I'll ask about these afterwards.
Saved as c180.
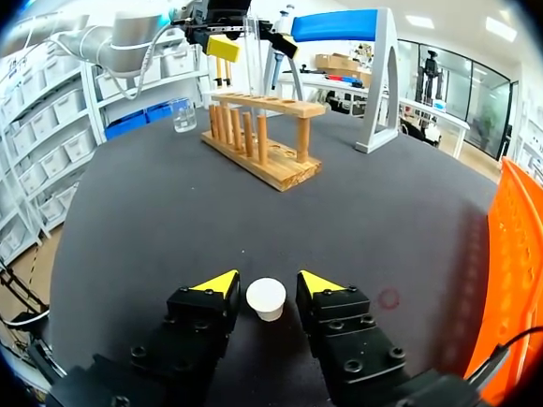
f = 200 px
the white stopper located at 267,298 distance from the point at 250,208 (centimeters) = 11.2
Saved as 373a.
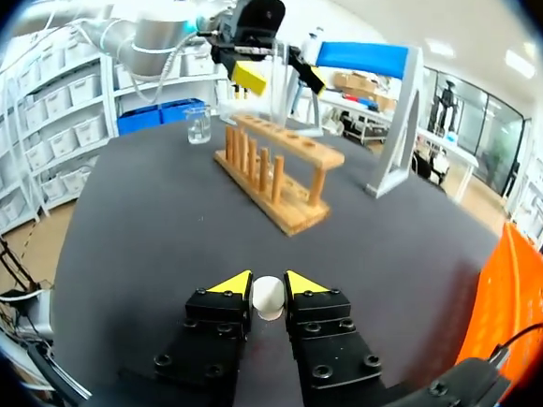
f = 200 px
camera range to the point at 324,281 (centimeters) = 17.3
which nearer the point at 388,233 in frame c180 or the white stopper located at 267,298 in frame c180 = white stopper located at 267,298 in frame c180
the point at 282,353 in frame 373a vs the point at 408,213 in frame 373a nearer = point at 282,353 in frame 373a
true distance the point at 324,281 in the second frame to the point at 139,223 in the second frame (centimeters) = 23.1
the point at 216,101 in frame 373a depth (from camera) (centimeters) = 210.0
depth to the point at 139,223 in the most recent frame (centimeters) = 21.5
